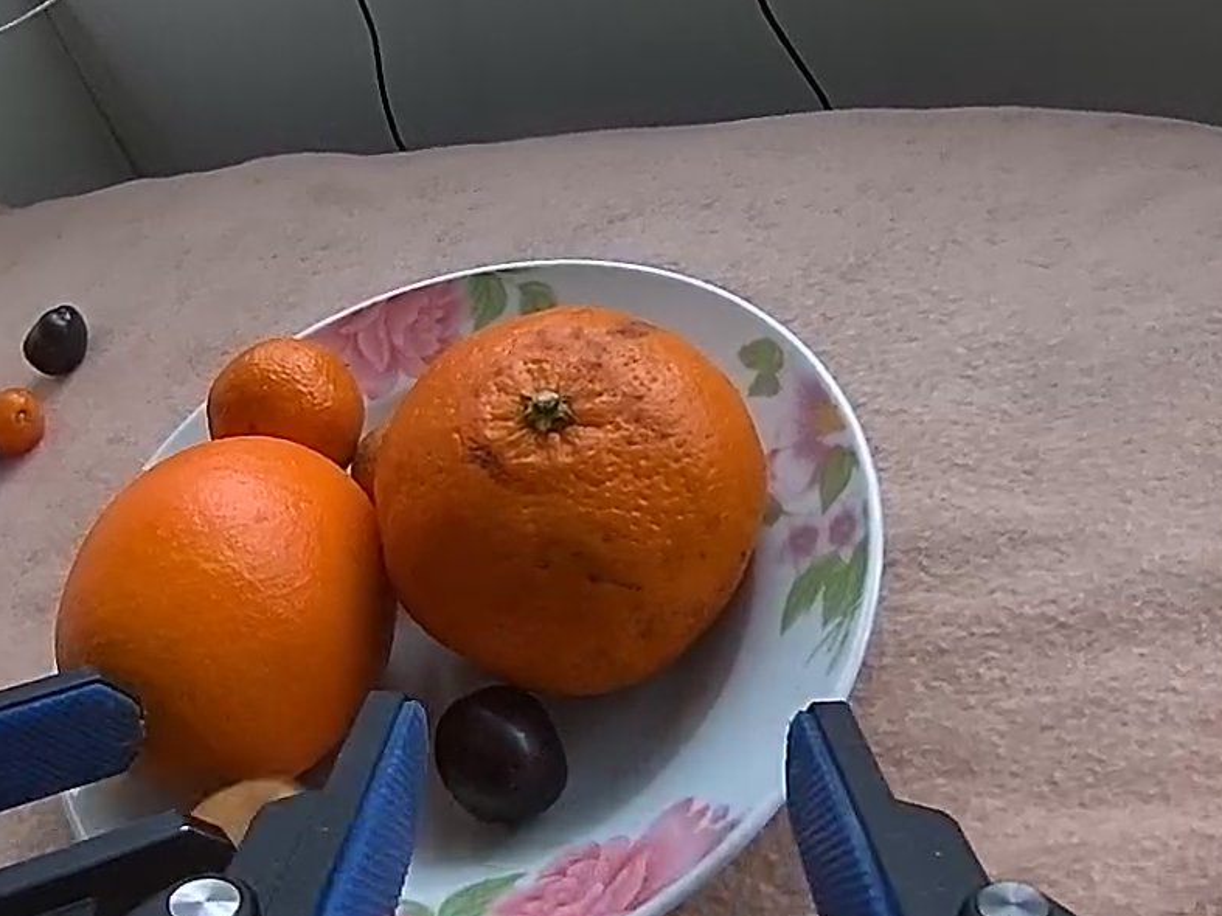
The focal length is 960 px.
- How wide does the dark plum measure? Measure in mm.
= 22
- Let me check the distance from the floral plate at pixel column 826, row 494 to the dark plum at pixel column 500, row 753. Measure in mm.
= 75
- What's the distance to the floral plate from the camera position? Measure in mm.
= 174
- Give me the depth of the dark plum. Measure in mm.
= 160
